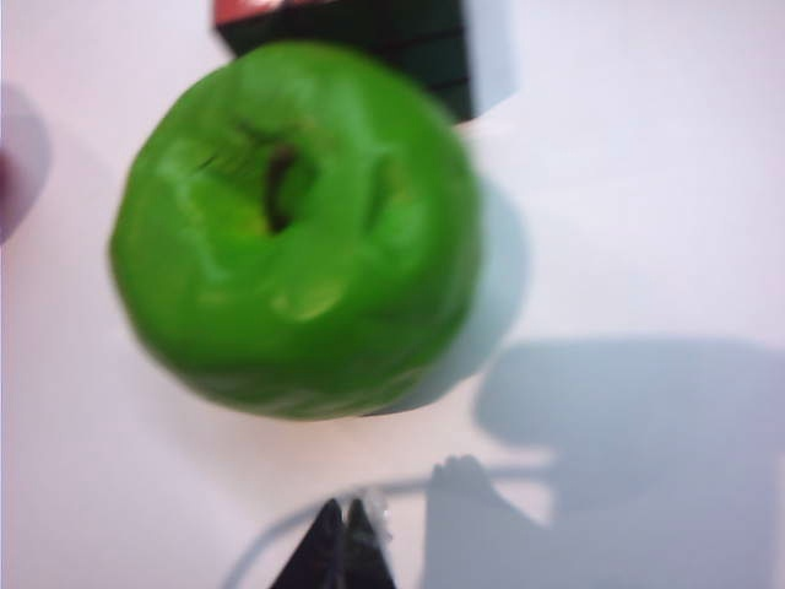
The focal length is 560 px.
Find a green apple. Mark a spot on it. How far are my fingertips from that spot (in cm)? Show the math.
Where the fingertips would meet: pixel (347, 509), depth ≈ 9.6 cm
Green apple: pixel (296, 226), depth ≈ 9.9 cm
Forward = object depth − fingertip depth = 9.9 − 9.6 = 0.3 cm
Right of the fingertips ≈ -0.9 cm
Down from the fingertips ≈ -4.9 cm
Straight-line distance = √(forward² + right² + down²) = √(0.3² + (-0.9)² + (-4.9)²) = 5.0 cm
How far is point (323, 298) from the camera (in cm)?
9.4
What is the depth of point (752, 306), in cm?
14.1
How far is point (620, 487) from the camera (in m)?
0.14
